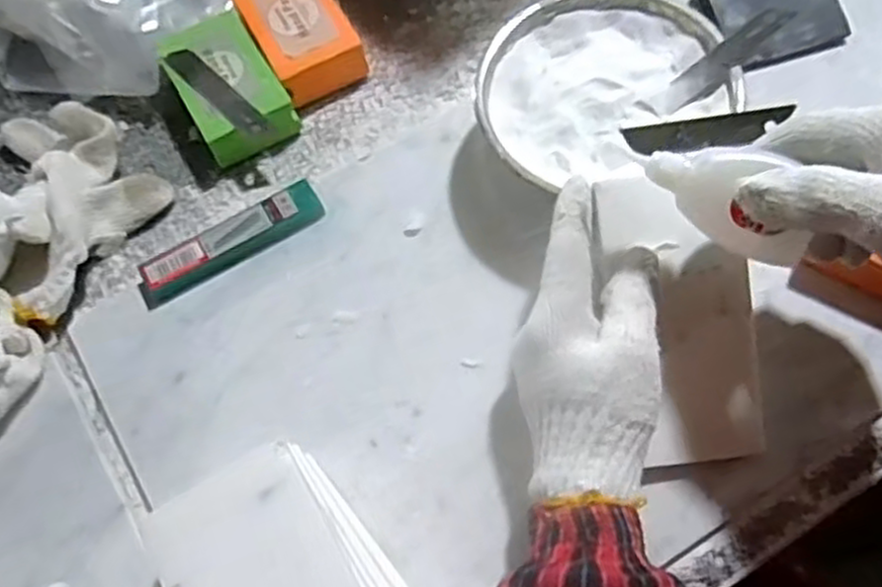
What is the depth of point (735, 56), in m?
0.429
